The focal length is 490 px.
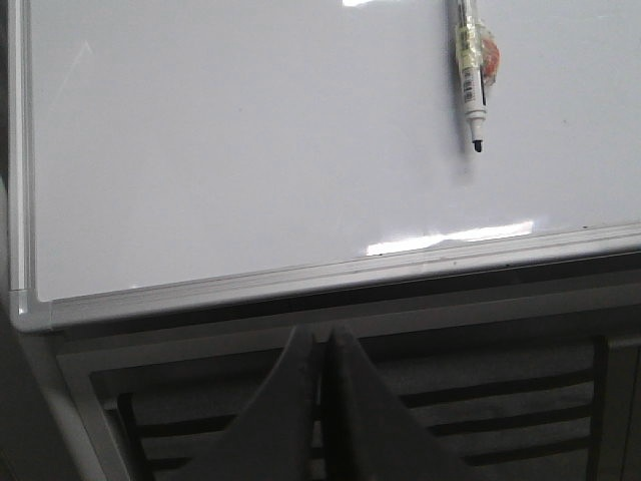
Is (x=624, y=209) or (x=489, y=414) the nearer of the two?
(x=624, y=209)

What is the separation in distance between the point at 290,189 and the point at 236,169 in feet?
0.137

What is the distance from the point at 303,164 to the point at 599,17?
9.22 inches

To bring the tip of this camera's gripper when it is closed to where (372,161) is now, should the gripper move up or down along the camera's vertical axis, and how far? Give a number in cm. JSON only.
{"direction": "up", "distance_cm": 7.4}

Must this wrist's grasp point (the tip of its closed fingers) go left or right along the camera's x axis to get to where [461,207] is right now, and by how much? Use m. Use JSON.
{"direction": "right", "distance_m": 0.096}

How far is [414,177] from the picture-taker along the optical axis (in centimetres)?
34.4

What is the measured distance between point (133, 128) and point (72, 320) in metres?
0.140

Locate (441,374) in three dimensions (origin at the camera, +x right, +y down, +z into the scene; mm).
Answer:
(98, 125, 403)

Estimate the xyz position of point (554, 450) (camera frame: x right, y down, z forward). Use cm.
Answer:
(20.5, 20.2, 43.8)

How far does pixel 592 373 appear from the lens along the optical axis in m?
0.409

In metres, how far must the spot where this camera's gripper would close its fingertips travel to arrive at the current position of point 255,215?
0.237

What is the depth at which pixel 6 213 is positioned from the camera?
1.186 ft

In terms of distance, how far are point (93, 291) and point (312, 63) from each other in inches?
8.78

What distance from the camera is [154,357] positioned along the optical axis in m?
0.389

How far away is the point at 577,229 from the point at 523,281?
0.159 ft

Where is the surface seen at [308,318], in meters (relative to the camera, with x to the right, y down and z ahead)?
(-0.009, 0.070, 0.355)

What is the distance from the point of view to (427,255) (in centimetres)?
33.3

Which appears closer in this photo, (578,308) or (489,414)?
(578,308)

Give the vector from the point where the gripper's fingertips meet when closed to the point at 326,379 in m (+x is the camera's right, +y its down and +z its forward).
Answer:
(0.001, -0.001, -0.018)

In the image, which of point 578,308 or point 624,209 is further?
point 578,308

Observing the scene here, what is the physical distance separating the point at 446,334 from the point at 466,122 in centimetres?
16.1

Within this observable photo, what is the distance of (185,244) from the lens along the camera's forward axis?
1.133 ft

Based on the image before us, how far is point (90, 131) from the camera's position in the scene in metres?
0.362

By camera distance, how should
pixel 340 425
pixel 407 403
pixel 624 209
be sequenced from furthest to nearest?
1. pixel 407 403
2. pixel 624 209
3. pixel 340 425

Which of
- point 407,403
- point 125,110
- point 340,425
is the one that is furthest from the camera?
point 407,403

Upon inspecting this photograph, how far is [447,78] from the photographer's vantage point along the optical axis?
1.160 ft

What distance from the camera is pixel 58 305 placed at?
0.341 meters
